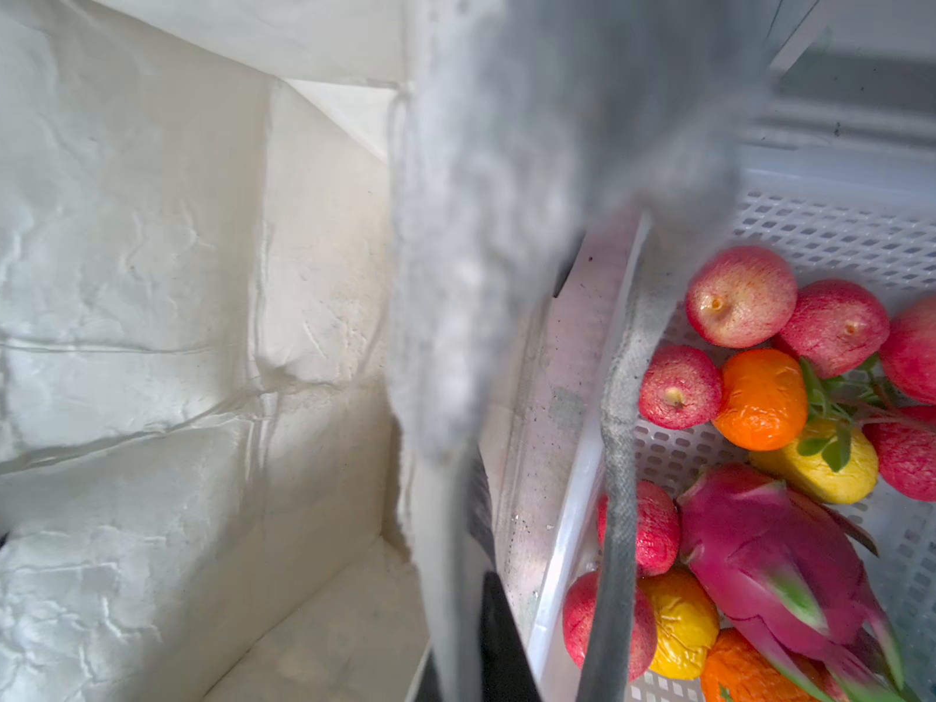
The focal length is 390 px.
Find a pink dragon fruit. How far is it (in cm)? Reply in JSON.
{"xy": [767, 551], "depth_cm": 22.5}
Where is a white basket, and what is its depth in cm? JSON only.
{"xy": [838, 210], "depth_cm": 20.4}
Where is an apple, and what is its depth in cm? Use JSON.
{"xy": [740, 300], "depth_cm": 23.6}
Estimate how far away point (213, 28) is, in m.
0.12
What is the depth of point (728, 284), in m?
0.24
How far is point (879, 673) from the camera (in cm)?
22.5
